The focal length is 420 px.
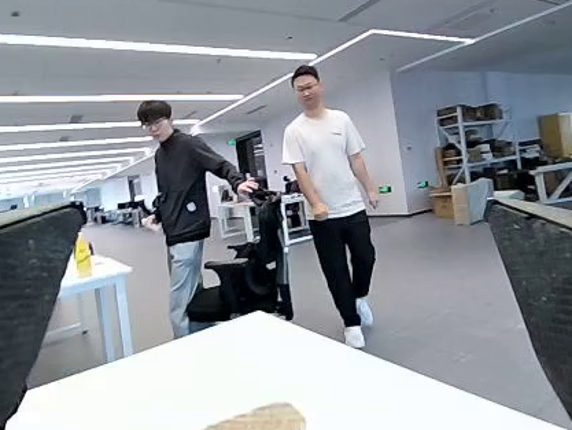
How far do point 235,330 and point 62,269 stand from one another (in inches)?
33.62

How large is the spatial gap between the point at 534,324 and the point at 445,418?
0.498 metres

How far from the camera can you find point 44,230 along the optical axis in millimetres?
78

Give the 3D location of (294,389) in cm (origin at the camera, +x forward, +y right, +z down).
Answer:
(63.3, 1.2, 25.6)

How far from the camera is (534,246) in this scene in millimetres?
79

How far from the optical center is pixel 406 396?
22.51 inches

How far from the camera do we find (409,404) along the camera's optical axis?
0.553 m

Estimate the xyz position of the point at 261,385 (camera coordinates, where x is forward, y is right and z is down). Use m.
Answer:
(0.661, -0.039, 0.262)

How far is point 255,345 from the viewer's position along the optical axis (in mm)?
815

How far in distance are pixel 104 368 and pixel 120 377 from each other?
0.063 metres

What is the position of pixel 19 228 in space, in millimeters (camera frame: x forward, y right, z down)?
(69, -45, 2)

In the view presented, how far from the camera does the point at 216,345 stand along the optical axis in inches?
32.80

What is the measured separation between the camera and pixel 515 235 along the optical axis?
0.280 ft

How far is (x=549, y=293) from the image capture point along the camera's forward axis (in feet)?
0.249

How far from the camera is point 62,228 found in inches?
3.33
